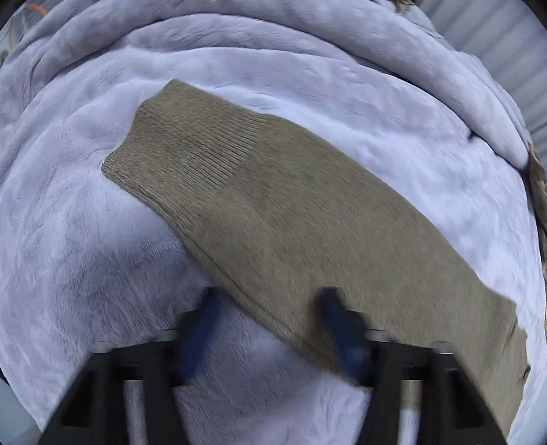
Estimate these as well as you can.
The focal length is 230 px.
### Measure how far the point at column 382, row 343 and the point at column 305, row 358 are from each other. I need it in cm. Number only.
4.1

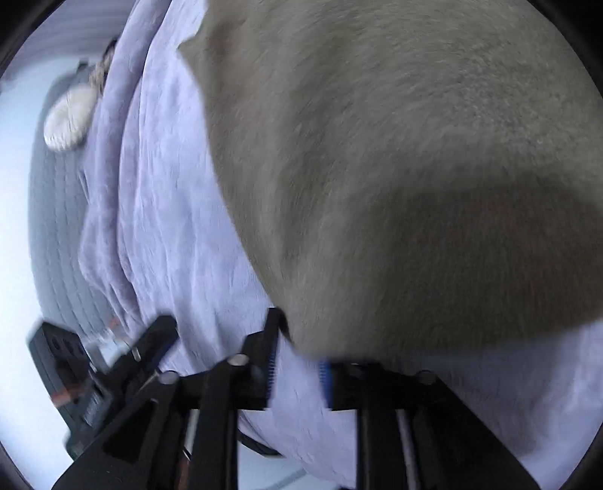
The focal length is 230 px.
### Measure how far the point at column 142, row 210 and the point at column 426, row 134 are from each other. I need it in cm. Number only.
28.7

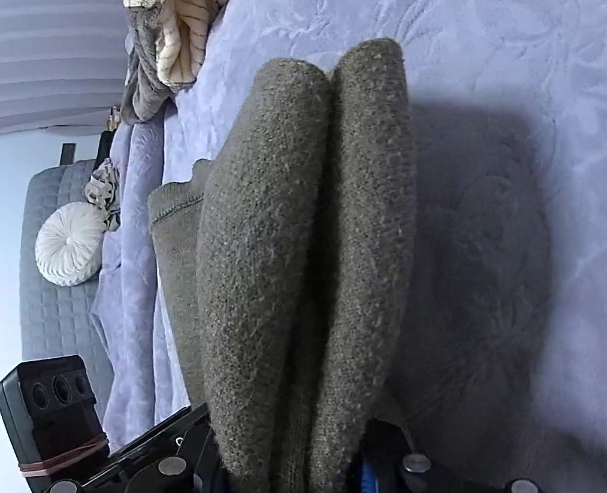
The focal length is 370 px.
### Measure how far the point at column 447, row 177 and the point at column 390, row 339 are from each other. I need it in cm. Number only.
8.4

